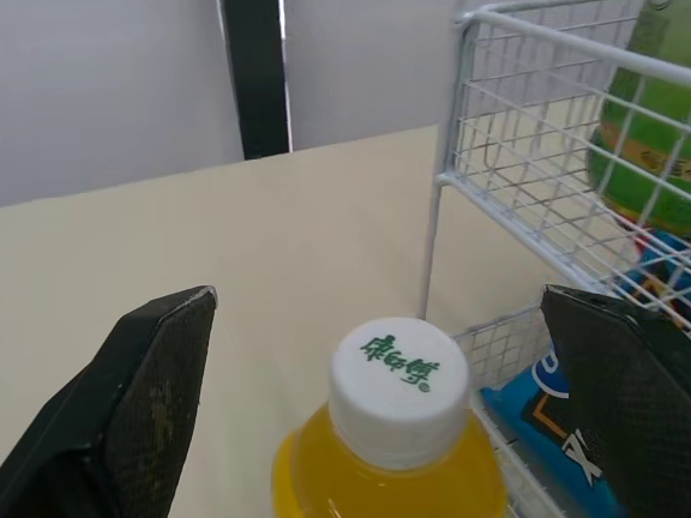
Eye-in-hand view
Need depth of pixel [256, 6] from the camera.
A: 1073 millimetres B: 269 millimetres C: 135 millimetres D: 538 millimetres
D

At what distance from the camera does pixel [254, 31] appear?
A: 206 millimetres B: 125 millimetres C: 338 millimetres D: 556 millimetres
D

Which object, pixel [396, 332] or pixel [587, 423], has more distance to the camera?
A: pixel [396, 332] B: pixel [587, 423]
A

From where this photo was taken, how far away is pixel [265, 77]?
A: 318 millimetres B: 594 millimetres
B

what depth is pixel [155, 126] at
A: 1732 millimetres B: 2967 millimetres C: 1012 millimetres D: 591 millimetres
D

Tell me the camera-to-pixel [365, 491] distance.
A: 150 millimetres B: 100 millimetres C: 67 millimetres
B

